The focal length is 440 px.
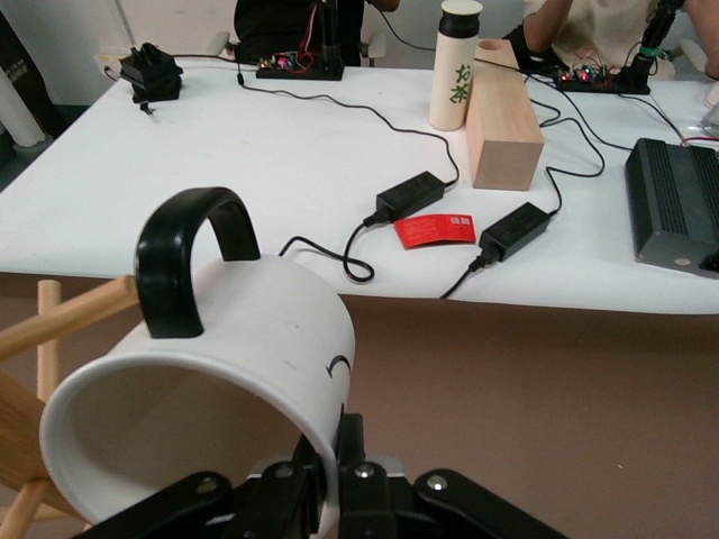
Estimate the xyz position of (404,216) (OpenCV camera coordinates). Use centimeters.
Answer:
(6.5, -9.0, 67.2)

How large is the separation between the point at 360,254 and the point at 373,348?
0.162 meters

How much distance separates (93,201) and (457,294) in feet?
1.953

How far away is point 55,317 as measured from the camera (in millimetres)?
145

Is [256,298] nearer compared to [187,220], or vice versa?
[187,220]

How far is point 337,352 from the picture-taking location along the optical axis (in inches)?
6.10

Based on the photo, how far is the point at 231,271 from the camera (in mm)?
163

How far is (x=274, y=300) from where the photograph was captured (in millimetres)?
150

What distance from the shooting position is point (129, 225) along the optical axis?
666mm

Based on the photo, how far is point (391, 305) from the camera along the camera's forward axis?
0.554 metres

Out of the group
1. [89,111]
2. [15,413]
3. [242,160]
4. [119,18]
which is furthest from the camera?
[119,18]

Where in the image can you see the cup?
(214, 382)

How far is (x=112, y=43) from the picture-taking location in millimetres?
1907

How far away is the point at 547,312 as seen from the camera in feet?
1.793

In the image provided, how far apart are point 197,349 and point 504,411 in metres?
0.415

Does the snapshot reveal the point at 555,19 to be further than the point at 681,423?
Yes

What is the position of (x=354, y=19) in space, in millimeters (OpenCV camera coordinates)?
(-26, -772, 1308)

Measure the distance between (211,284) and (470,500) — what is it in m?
0.106
